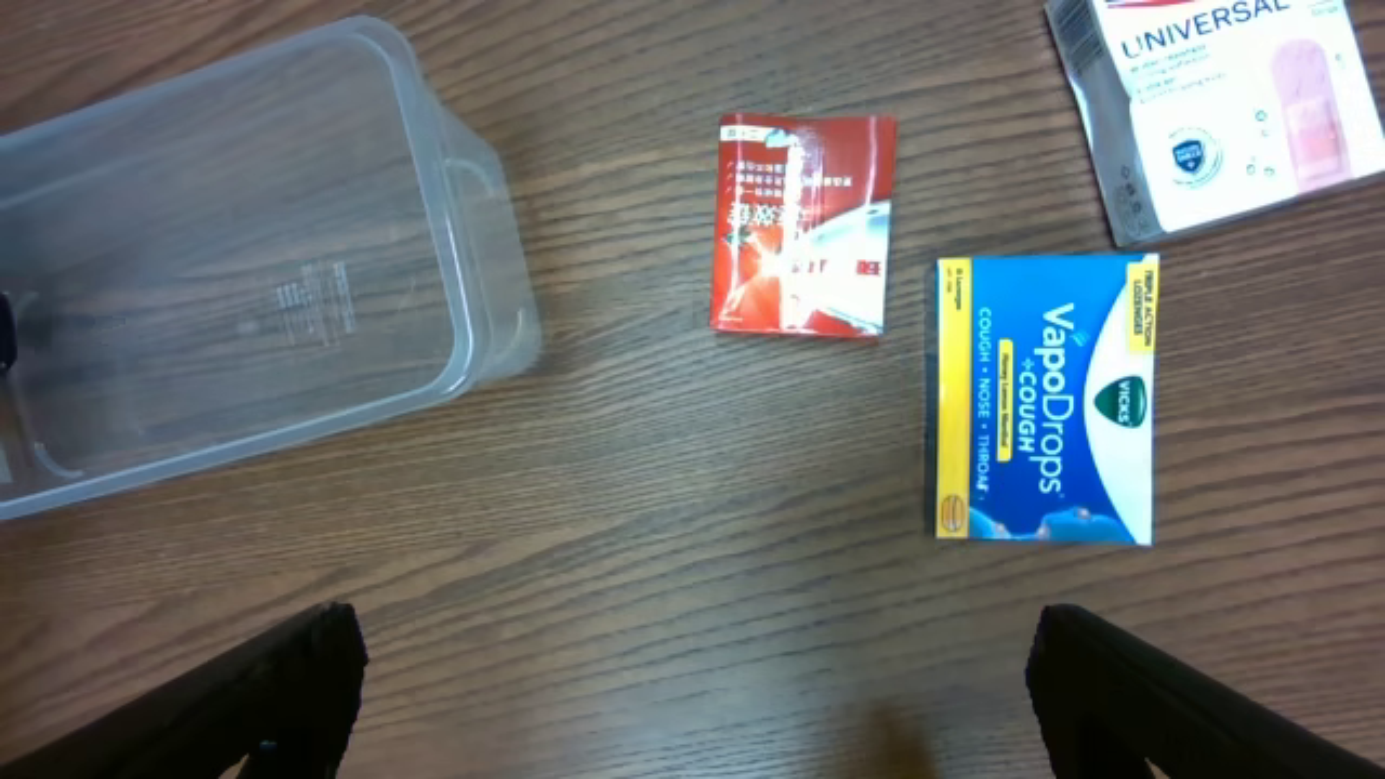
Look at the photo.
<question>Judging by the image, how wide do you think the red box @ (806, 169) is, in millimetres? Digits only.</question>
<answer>68</answer>
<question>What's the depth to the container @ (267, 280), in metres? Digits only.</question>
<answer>0.351</answer>
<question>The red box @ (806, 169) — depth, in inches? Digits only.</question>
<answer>11.1</answer>
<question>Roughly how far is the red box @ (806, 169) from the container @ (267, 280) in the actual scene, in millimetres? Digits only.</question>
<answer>271</answer>
